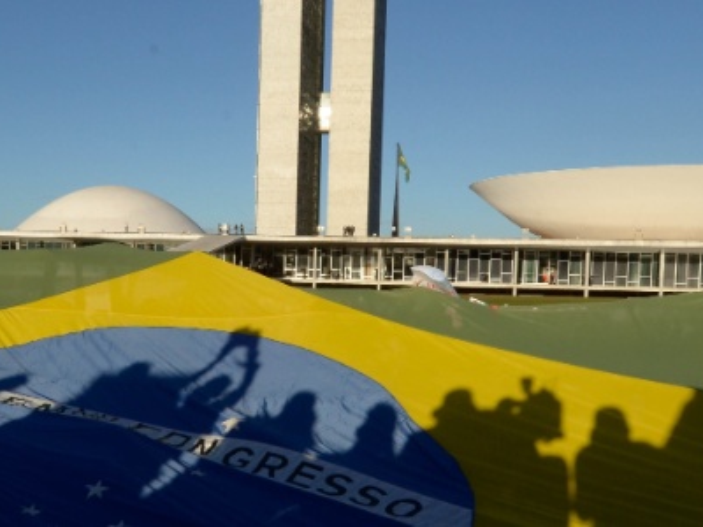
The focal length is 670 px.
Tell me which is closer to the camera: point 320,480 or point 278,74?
point 320,480

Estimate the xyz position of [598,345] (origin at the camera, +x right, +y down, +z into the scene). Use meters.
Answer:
(3.24, 1.07, 8.60)

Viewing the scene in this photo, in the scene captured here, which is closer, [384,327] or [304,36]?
[384,327]

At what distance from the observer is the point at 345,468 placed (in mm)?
5940

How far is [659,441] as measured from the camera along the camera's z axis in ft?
19.1

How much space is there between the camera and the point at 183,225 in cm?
8057

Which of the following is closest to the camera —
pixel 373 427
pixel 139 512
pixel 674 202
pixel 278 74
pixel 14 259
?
pixel 139 512

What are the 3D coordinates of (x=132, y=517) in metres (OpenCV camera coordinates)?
(-1.61, 1.87, 5.07)

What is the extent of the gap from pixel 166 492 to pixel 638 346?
6.11m

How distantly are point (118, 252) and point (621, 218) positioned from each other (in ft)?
114

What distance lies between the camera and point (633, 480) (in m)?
5.43

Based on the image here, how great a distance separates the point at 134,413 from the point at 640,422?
16.3ft

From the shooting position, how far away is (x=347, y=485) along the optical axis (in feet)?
18.5

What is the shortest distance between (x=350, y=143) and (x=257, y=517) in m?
47.2

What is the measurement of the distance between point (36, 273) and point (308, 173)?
46276 mm

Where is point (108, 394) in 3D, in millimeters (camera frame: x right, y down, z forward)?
(-2623, 1417, 7464)

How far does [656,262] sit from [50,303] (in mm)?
35595

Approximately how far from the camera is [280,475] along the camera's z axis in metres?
5.78

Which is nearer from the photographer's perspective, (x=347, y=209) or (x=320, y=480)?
(x=320, y=480)

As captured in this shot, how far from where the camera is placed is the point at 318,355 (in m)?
7.78

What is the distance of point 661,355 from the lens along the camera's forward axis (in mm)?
8215

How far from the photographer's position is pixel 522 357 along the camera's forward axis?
7.01 metres

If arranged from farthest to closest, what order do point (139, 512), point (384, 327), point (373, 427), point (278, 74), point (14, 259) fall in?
point (278, 74) → point (14, 259) → point (384, 327) → point (373, 427) → point (139, 512)
